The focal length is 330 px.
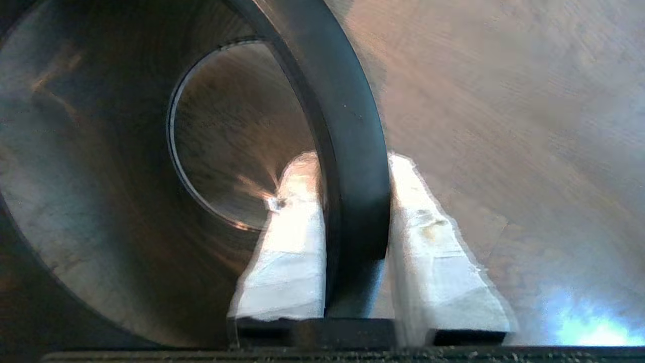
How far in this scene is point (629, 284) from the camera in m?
0.620

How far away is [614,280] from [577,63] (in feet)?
1.354

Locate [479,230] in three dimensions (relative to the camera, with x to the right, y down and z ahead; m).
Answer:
(0.259, 0.078, 0.536)

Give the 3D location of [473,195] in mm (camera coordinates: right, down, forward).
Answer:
(243, 20, 527)

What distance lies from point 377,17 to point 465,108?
0.196 metres

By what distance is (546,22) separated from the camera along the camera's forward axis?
50.7 cm

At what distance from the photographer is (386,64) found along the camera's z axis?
1.566ft

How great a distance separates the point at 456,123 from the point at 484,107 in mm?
56

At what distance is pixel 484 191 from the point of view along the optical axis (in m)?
0.530

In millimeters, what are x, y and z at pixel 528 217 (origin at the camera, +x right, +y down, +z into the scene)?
(353, 59, 554)

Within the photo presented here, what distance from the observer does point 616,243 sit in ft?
1.977

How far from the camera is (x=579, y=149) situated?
22.04 inches

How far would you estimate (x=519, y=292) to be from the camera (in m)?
0.571

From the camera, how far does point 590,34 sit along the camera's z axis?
1.685 feet

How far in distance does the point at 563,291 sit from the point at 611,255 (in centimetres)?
11.7

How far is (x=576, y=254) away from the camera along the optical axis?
1.915 ft

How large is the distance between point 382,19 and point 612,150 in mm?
478

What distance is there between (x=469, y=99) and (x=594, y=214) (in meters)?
0.333
